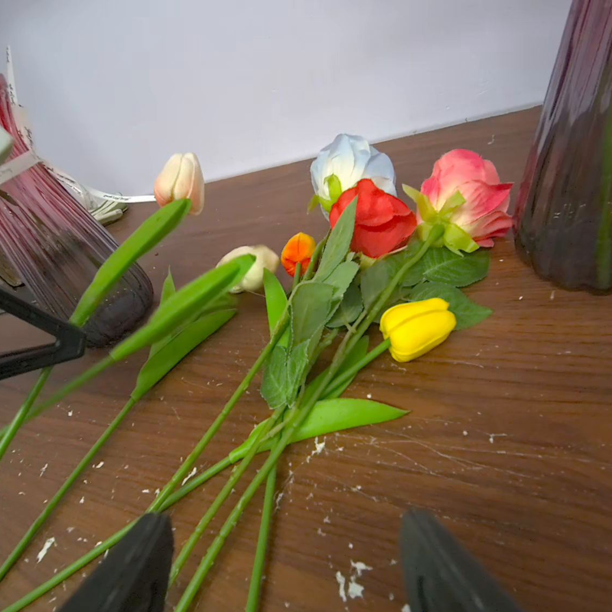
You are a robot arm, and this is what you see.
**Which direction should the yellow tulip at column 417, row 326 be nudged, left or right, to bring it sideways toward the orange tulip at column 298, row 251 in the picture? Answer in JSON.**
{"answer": "left"}

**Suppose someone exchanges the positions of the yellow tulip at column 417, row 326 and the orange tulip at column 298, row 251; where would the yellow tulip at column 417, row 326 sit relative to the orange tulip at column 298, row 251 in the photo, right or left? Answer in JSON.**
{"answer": "left"}

